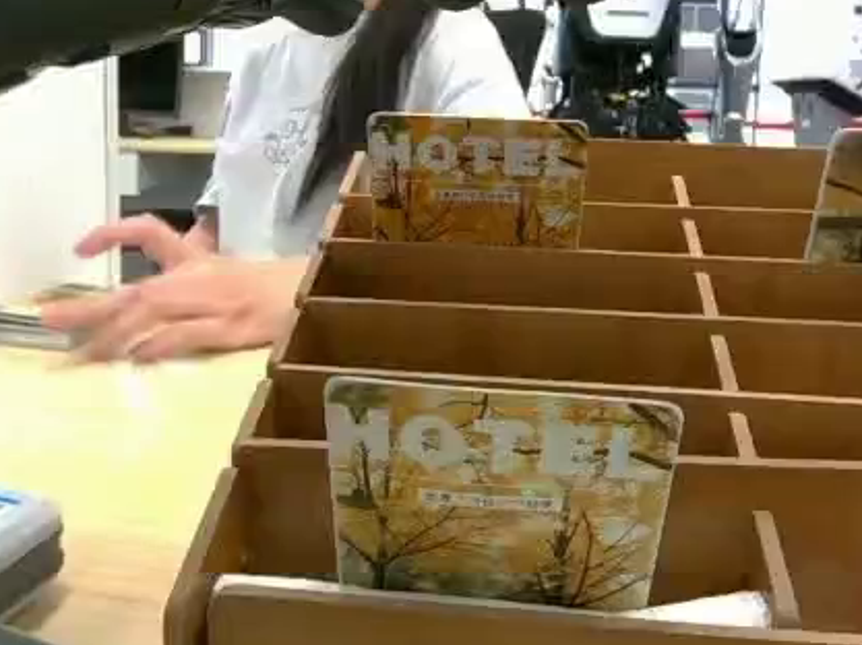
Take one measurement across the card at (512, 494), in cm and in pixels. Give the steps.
Real size ≈ 5.4 cm
Endpoints: (329, 479), (667, 508)
Size in the image = sqrt((667 - 329)^2 + (508 - 479)^2) = 339 px
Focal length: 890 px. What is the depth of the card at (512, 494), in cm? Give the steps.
Distance from the camera = focal length * real size / size in the image = 890 * 5.4 / 339 = 14.2 cm
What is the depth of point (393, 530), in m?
0.147
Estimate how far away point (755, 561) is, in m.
0.155
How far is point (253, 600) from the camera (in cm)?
14.3
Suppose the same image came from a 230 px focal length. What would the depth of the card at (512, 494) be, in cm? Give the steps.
Distance from the camera = focal length * real size / size in the image = 230 * 5.4 / 339 = 3.7 cm
